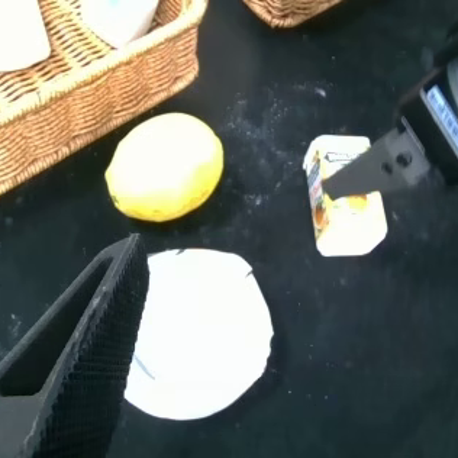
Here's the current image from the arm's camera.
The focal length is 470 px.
required jaw opening for the lemon (cm)	7.9
the lemon depth from viewpoint (cm)	29.5
